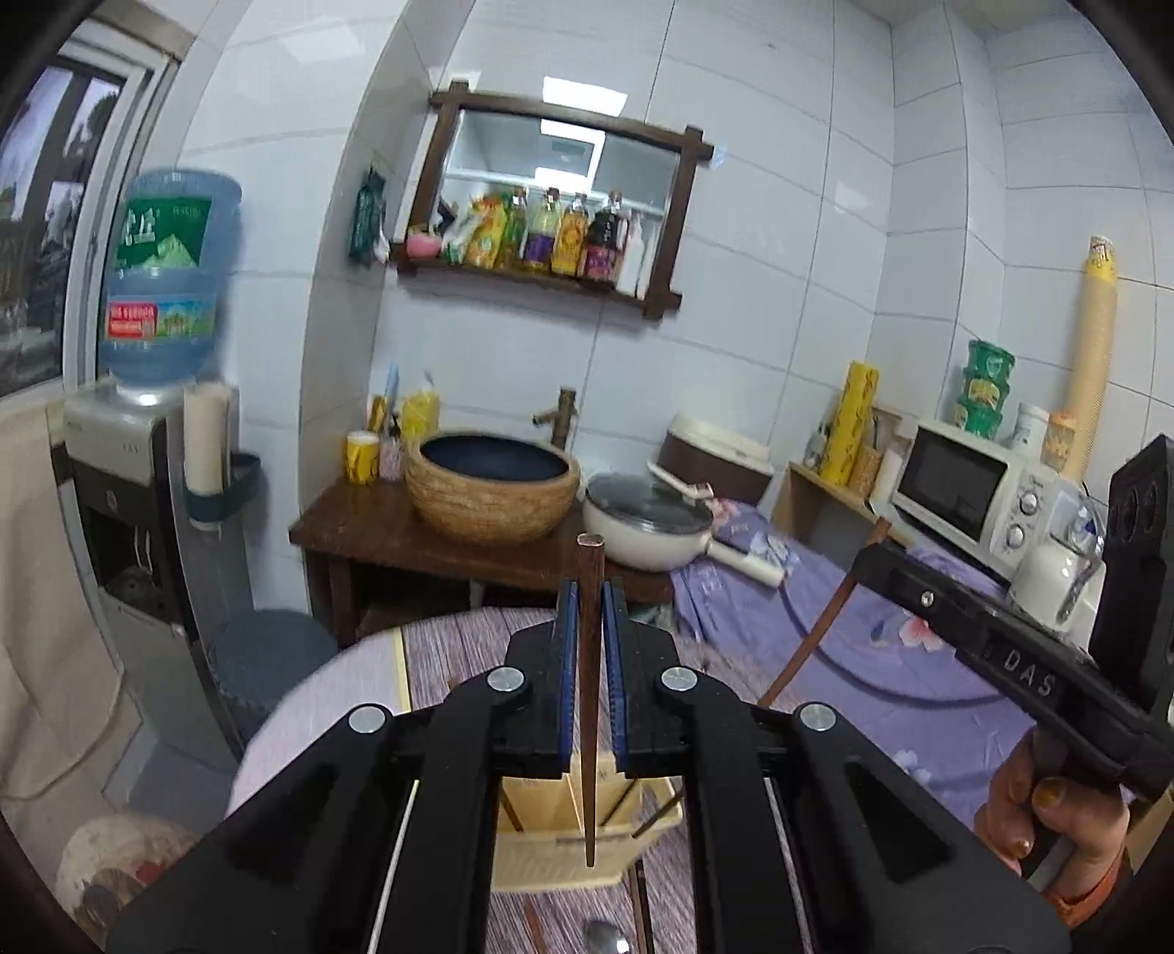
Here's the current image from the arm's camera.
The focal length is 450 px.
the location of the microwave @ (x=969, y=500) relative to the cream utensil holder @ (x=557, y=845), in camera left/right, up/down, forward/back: 90.3 centimeters to the right, 20.1 centimeters up and 52.7 centimeters forward
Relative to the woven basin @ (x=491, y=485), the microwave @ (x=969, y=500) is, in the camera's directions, 105.9 centimeters to the right, 3.9 centimeters down and 6.0 centimeters back.
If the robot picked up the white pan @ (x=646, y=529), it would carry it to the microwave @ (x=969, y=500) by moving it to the right in the frame.
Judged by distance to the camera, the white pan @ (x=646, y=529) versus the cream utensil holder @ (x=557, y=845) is farther.
